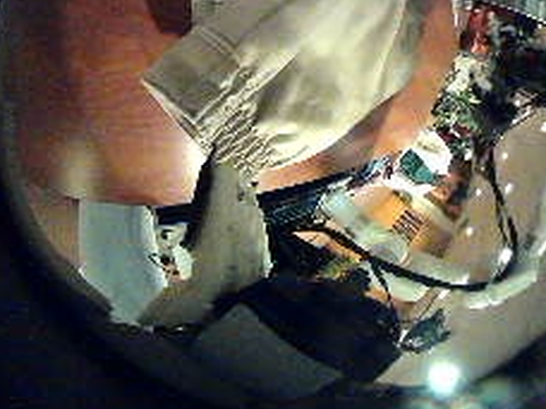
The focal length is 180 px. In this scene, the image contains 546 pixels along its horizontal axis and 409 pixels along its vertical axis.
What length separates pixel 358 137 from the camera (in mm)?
356

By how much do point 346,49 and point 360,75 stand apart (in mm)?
53

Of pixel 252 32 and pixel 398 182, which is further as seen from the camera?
pixel 398 182

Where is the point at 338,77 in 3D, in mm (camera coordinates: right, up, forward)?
(77, 145, 170)

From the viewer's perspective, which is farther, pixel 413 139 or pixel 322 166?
pixel 413 139

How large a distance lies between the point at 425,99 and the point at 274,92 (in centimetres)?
70.4

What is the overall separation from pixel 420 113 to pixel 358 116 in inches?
21.37

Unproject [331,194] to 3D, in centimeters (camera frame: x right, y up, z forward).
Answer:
(19.2, 2.4, 62.1)

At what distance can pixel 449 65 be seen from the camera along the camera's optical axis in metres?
0.39

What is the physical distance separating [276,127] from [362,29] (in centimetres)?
17.6

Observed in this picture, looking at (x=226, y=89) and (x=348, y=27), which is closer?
(x=226, y=89)

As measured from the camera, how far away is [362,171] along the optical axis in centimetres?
102.1

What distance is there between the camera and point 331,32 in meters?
0.12

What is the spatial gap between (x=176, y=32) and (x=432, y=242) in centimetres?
666.3

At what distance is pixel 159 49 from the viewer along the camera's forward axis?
10.1cm

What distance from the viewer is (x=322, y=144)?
7.49 inches

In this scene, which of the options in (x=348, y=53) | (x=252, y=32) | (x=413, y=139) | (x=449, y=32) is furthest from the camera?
(x=413, y=139)

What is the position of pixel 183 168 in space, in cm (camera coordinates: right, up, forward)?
(-10.5, 3.1, 21.3)

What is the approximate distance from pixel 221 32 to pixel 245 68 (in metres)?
0.02

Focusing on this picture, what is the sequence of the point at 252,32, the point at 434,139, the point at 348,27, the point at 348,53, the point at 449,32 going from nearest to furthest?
the point at 252,32 → the point at 348,27 → the point at 348,53 → the point at 449,32 → the point at 434,139

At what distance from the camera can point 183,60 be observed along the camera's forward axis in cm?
6.3

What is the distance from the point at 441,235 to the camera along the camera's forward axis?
4.42 metres

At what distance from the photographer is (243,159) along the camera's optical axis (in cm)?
12.8
